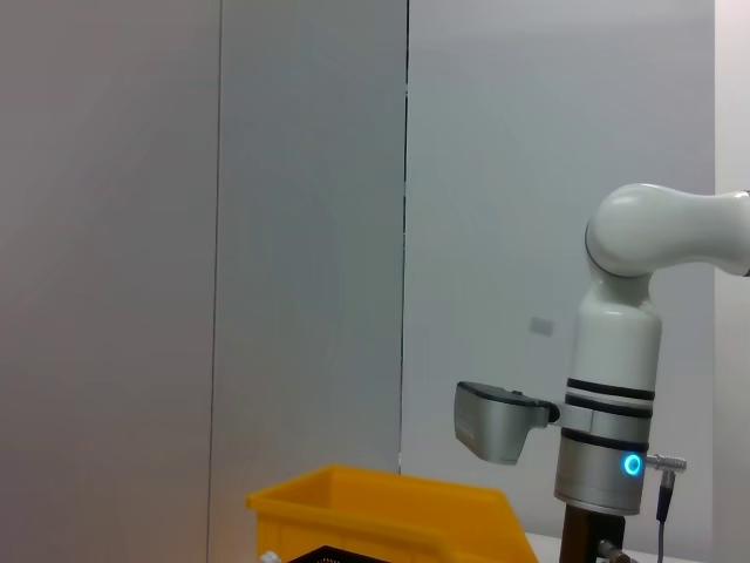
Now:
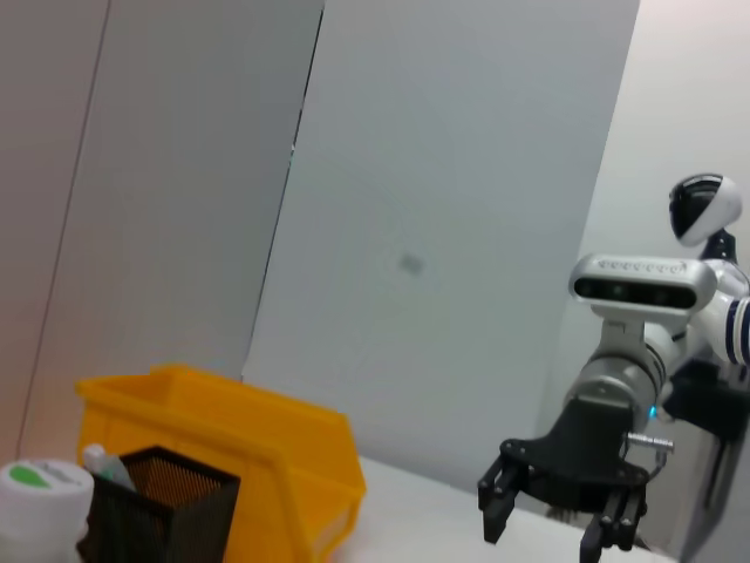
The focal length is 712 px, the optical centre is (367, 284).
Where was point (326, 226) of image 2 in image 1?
[449, 307]
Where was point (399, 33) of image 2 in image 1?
[482, 112]
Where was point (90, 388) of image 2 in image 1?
[259, 500]
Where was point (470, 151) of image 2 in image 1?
[576, 206]
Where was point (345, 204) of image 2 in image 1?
[463, 282]
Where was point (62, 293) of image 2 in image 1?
[222, 416]
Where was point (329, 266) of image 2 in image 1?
[460, 344]
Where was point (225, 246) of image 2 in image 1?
[358, 345]
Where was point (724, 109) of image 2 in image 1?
out of view
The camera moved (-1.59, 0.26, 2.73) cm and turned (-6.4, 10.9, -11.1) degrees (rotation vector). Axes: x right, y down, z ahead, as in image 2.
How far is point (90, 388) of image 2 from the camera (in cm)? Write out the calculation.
In image 1: (259, 500)
Lens distortion: small
With the camera's turn undone = (259, 500) rotated by (6.4, -10.9, 11.1) degrees = (86, 386)
Shift in x = 86 - 90 = -4 px, too small to triangulate
Depth: about 55.7 cm
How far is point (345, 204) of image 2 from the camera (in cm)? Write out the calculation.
In image 1: (463, 282)
Lens distortion: small
With the camera's turn undone = (463, 282) rotated by (6.4, -10.9, 11.1) degrees = (334, 208)
Shift in x = 334 - 345 = -11 px
Pixels from centre = 334 - 367 = -33 px
Depth = (focal length * move right - pixels from centre * move ahead) / shift = (712 * (-1.59) - (-33) * 2.73) / (-11) = (-1132.08 - (-90.09)) / (-11) = -1041.99 / (-11) = 94.7 cm
